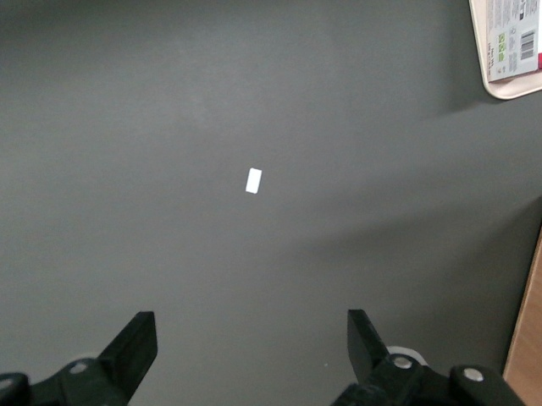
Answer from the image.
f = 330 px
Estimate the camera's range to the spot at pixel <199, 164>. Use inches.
roughly 20.3 inches

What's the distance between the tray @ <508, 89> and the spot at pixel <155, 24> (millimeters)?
roughly 515 millimeters

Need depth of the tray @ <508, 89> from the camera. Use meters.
roughly 0.465 meters

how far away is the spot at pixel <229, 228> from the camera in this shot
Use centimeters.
roughly 53.9 centimeters

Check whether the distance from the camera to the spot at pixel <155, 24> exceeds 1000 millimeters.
no

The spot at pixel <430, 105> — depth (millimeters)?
roughly 477 millimeters

